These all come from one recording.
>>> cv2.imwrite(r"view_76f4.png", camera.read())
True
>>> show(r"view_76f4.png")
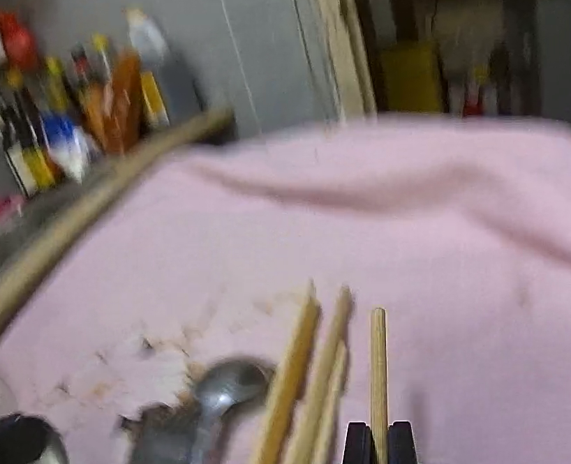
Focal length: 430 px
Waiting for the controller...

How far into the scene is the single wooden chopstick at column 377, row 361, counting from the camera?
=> 0.135 m
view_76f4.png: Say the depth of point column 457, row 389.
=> 0.150 m
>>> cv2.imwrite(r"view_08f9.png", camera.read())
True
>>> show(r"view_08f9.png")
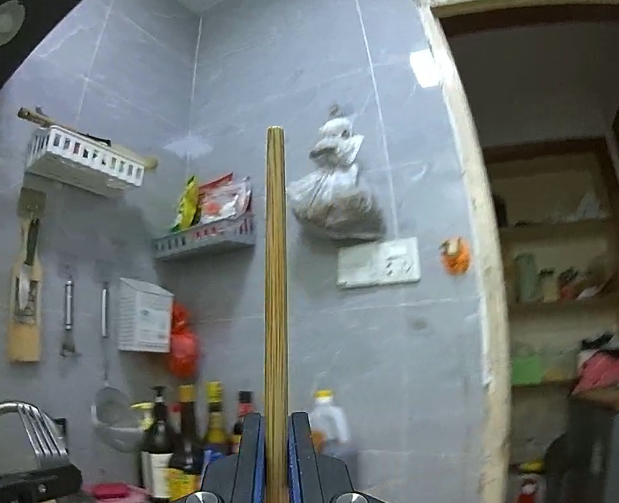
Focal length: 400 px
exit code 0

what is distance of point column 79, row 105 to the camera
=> 0.812 m
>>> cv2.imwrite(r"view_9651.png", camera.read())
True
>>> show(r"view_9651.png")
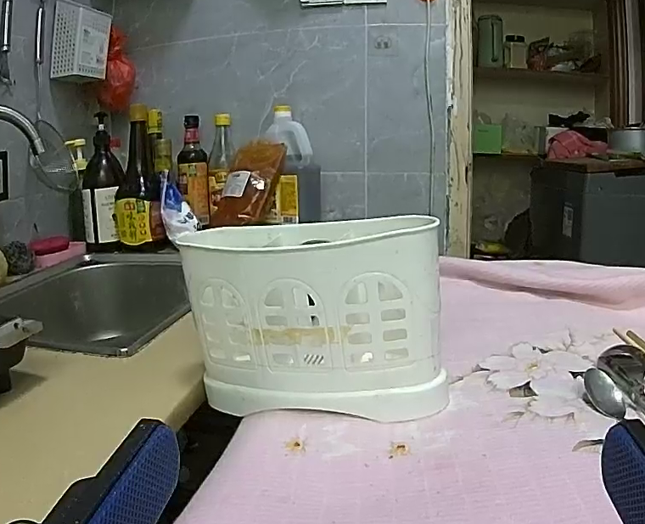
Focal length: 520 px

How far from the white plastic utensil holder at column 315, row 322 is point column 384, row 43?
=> 0.780 m
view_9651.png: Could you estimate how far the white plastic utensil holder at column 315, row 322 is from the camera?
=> 0.331 m
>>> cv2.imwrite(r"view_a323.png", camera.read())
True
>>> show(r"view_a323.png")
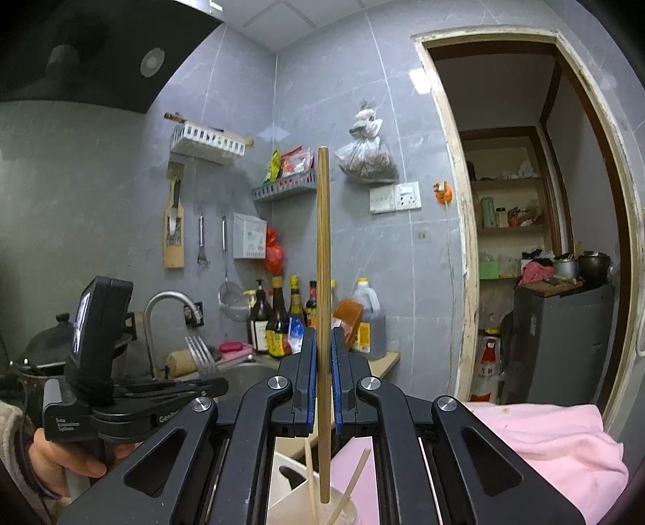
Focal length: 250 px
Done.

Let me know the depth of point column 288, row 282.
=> 1.004 m
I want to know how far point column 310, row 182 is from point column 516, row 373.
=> 1.521 m
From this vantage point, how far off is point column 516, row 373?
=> 1.027 m
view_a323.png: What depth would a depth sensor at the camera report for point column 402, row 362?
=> 0.754 m
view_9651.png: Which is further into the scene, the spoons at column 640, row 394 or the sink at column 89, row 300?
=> The sink
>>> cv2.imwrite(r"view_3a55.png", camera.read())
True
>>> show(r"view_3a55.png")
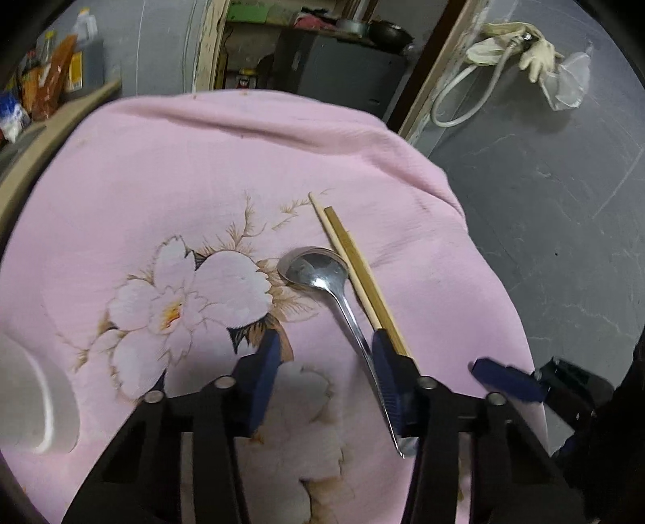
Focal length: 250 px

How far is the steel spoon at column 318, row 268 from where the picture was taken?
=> 0.150 m
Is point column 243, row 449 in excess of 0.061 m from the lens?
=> Yes
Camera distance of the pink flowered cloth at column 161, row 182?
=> 0.154 m
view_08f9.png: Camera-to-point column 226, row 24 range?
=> 1.236 m
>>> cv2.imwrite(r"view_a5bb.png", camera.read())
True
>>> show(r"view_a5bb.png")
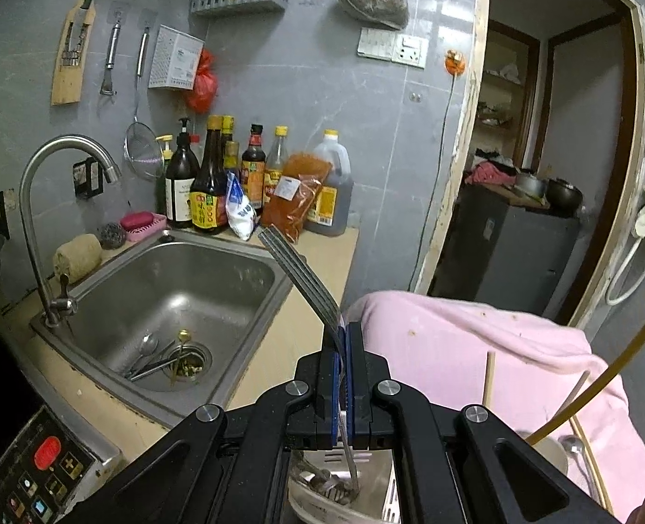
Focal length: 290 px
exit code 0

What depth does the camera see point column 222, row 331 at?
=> 0.576 m
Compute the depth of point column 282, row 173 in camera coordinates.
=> 0.674 m
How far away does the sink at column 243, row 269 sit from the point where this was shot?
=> 0.573 m
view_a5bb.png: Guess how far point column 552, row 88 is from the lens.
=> 1.143 m
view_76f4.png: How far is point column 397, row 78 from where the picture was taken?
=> 1.572 m
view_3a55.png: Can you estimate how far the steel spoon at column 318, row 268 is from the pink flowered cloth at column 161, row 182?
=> 0.142 m
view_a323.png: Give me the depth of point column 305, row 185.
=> 0.845 m
